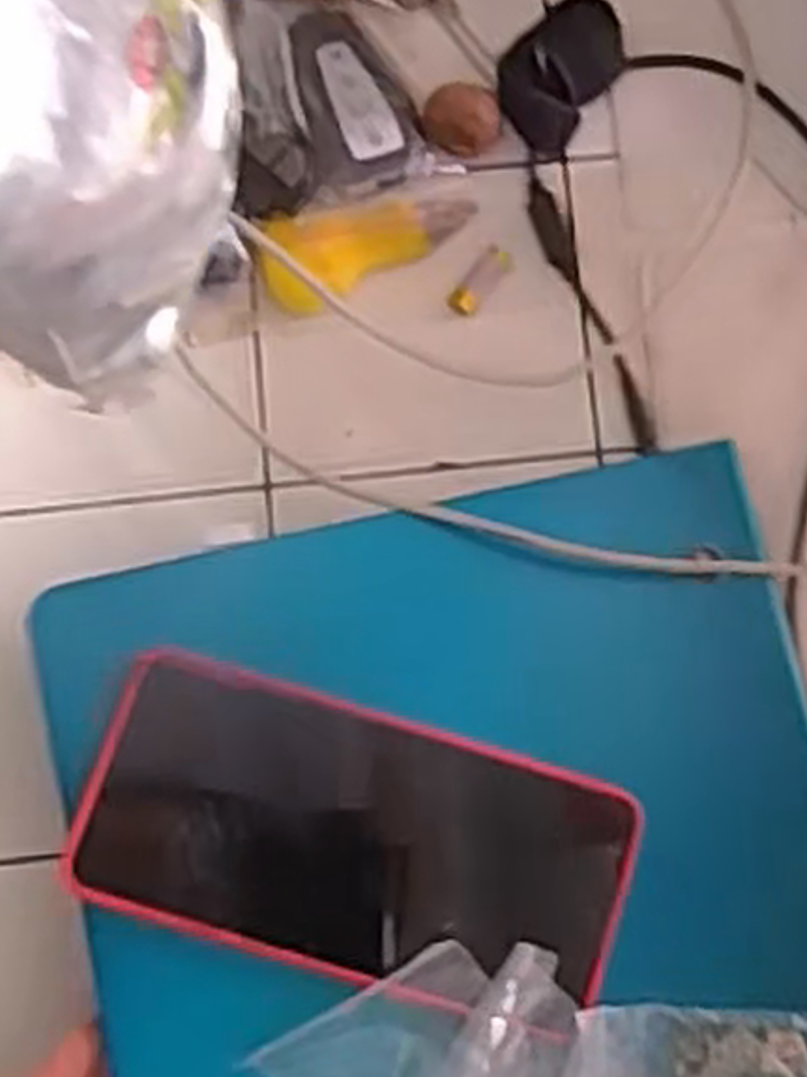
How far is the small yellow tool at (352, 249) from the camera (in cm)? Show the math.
Edges: (259, 271), (476, 209)
True size across the view ≈ 8.3 cm
Size in pixels = √((476 - 259)² + (271 - 209)²) = 226 px
Focal length ≈ 1450 px
Depth = focal length · true size / size in pixels = 1450 · 8.3 / 226 = 53.3 cm
